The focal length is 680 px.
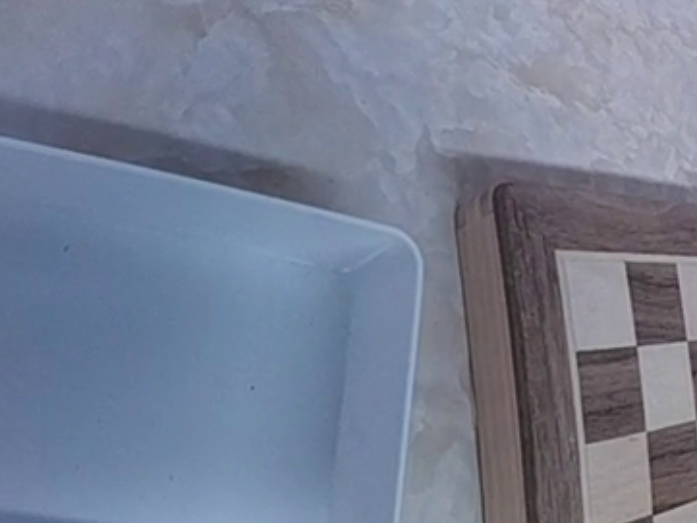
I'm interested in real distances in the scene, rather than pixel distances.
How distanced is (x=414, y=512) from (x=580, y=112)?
17.5cm

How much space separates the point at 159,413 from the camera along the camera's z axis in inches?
6.78

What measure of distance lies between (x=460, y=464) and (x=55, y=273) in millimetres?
136

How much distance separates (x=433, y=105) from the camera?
9.35 inches

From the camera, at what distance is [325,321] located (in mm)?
198

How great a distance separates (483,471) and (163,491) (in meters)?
0.102

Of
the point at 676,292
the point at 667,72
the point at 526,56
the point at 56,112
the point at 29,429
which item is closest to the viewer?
the point at 29,429

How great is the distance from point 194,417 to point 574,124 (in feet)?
0.625

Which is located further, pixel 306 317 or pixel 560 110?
pixel 560 110

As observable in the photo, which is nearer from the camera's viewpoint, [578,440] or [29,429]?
[29,429]

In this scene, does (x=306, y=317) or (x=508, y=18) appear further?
(x=508, y=18)

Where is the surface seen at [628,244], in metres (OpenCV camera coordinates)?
(0.100, -0.007, 0.231)

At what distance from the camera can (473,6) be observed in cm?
25.9

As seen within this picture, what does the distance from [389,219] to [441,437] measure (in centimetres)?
7.1

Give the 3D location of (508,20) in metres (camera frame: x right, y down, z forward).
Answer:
(0.066, -0.100, 0.266)

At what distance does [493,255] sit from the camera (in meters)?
0.209

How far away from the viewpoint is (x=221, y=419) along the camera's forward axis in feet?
0.586

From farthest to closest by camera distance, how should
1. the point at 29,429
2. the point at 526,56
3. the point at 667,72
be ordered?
the point at 667,72
the point at 526,56
the point at 29,429

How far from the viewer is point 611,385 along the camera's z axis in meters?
0.212

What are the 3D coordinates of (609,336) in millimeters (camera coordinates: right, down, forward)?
(87, 24, 216)

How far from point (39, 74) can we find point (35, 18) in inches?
0.78

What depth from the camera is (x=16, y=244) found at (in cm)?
16.5

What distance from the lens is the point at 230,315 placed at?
0.612 ft
